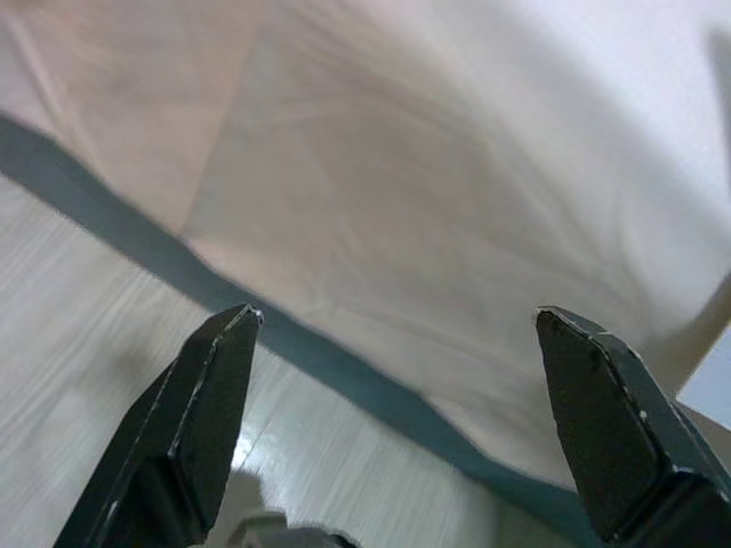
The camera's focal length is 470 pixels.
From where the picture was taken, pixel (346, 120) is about 22.3 cm away.
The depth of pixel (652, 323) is 21.8 cm.
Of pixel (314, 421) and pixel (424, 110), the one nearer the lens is pixel (424, 110).
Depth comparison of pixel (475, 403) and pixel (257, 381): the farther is pixel (257, 381).
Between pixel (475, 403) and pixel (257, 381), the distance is 28.1 cm.
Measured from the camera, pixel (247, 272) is 34.7 cm away.
